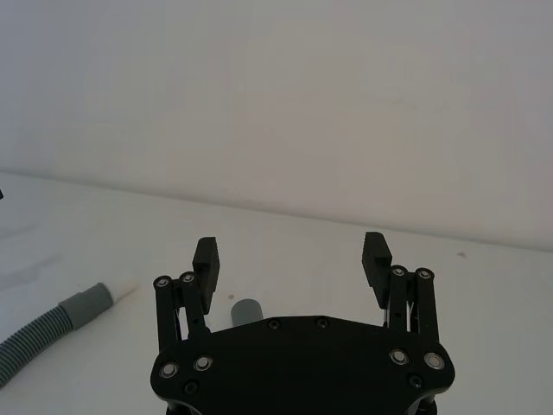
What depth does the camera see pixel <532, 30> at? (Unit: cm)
about 29.2 cm

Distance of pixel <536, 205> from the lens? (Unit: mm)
about 368 mm

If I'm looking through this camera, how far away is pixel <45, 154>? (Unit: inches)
about 19.4 in

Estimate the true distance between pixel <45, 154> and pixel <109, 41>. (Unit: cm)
about 21.0 cm

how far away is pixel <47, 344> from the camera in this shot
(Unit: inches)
about 10.6 in

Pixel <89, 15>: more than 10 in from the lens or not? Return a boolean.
true

